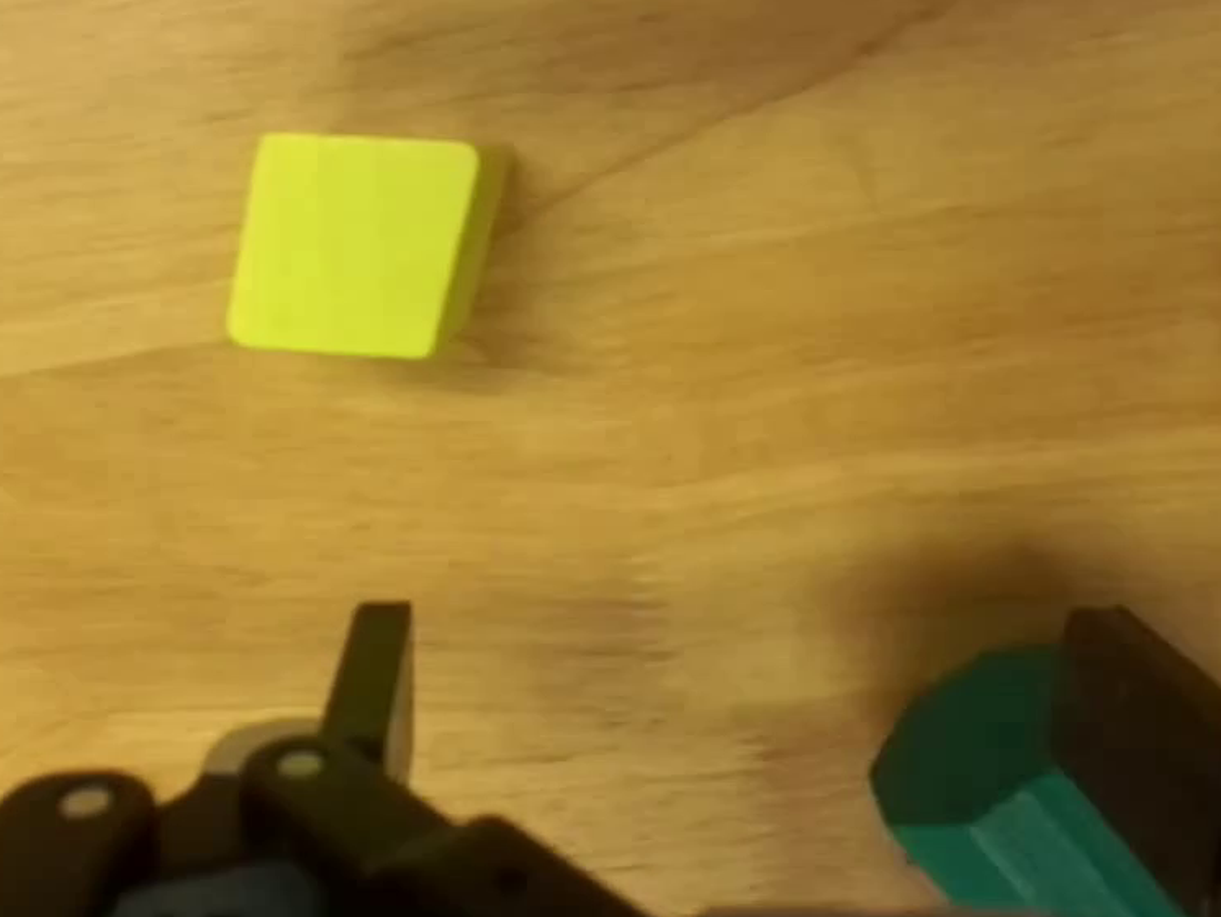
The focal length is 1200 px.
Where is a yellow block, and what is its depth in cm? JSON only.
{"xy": [355, 248], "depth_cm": 15.9}
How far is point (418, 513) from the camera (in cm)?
20.4
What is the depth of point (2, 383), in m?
0.206
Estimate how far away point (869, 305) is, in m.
0.185
